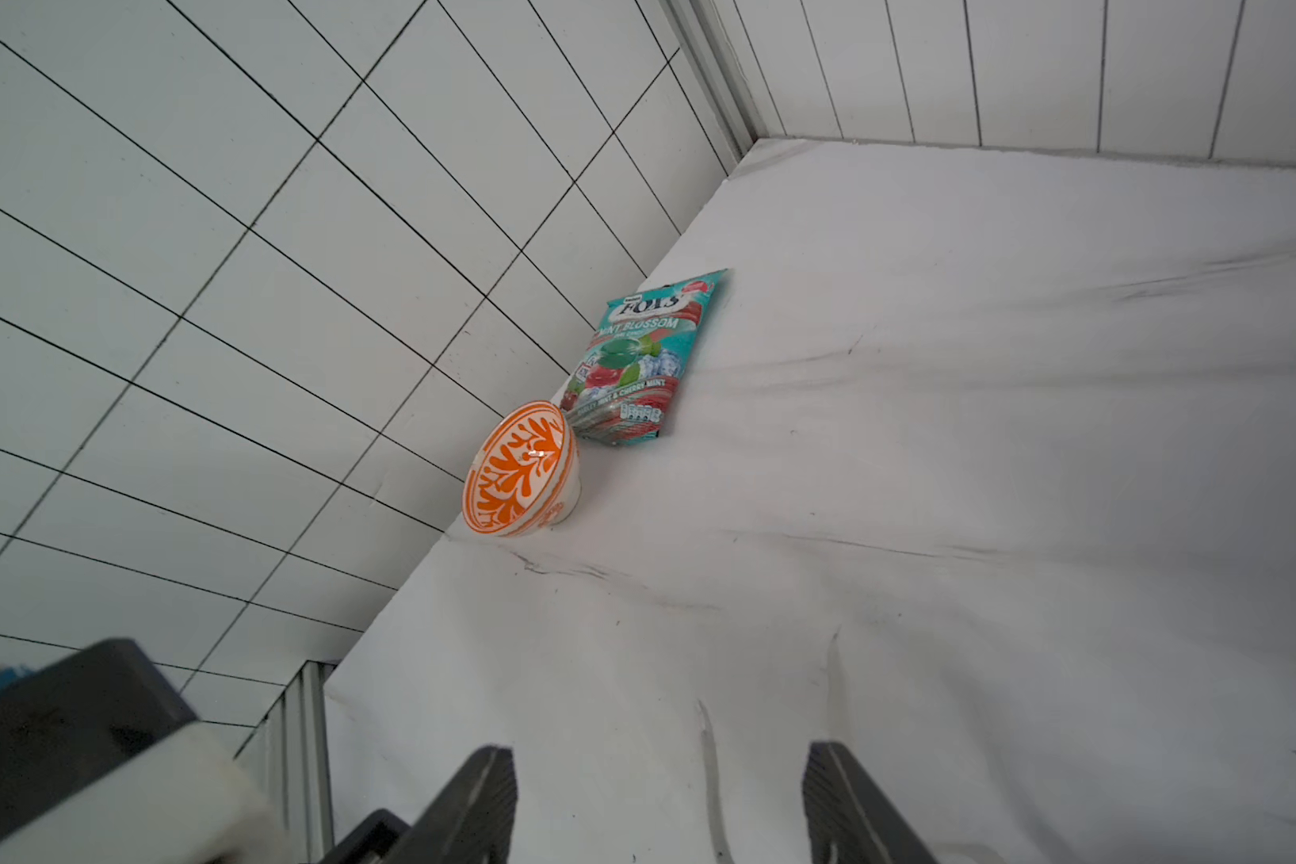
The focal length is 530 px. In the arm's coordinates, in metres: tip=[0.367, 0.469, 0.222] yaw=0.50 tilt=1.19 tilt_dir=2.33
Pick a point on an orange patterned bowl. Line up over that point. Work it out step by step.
Orange patterned bowl: at (524, 473)
Where the gripper would land: (909, 850)
Offset right in the image: about -0.240 m
Offset up in the image: about 0.257 m
Image right, in the arm's axes = (cos(yaw), sin(yaw)) = (cos(0.50), sin(0.50)) = (0.878, 0.479)
Image up, in the arm's axes = (-sin(yaw), cos(yaw)) = (-0.479, 0.878)
Move = offset right * image right + offset up * image up = -0.240 * (0.878, 0.479) + 0.257 * (-0.479, 0.878) = (-0.334, 0.111) m
New position = tip + move = (0.367, 0.469) + (-0.334, 0.111) = (0.033, 0.580) m
Distance to move = sqrt((-0.334)^2 + 0.111^2) = 0.352 m
Lined up before the move (within 0.02 m)? 0.352 >= 0.02, so no
